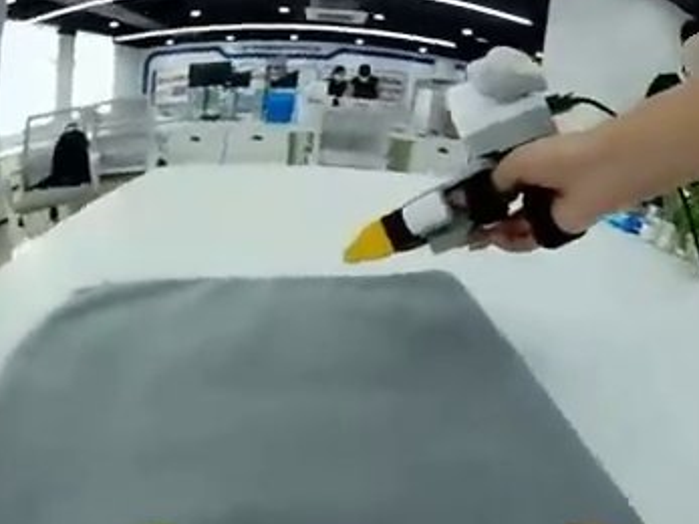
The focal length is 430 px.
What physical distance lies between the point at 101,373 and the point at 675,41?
172.66 inches

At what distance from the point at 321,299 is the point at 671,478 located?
11.75 inches

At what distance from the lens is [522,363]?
0.286m

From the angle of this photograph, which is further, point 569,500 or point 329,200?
point 329,200

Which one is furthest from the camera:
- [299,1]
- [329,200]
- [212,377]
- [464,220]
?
[299,1]

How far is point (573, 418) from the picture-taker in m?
0.231

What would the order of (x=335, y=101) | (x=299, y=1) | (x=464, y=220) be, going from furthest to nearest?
1. (x=299, y=1)
2. (x=335, y=101)
3. (x=464, y=220)

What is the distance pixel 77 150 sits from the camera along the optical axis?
7.038 feet

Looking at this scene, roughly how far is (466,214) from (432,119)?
3507mm

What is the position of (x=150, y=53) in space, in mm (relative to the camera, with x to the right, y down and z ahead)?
(-3163, -3441, 5690)

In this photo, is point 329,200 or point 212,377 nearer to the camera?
point 212,377

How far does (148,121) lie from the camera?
8.136ft

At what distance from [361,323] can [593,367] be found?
18.9 centimetres

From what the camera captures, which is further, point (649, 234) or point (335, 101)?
point (335, 101)

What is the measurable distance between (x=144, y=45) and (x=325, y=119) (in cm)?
504.3

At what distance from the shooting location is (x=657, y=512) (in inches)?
6.07

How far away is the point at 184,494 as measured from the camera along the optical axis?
0.536 feet

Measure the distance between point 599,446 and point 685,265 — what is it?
73.1 centimetres

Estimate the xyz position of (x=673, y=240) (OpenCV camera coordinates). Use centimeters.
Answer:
(70.3, -8.3, 74.3)

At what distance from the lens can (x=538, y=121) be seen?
262 mm

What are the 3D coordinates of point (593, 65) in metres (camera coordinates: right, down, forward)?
(1.960, -1.775, 2.916)

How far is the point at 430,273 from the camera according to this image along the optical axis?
1.429 ft

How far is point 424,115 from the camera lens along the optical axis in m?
3.654
